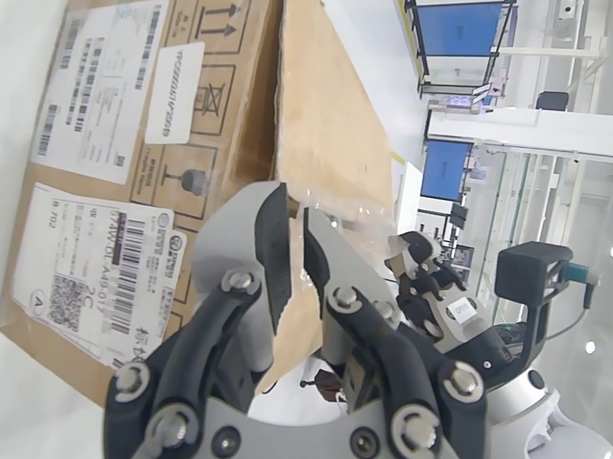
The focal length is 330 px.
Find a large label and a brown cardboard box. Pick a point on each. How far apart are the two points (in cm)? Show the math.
Large label: at (98, 267), depth ≈ 16.8 cm
Brown cardboard box: at (279, 103), depth ≈ 14.3 cm
Difference in the image plane ≈ 12.2 cm
Depth difference = 16.8 − 14.3 = 2.5 cm
Total distance = √(difference in the image plane² + depth difference²) = √(12.2² + 2.5²) = 12.5 cm
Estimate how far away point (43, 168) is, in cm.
19.8
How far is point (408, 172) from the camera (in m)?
1.734
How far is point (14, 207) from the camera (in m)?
0.206
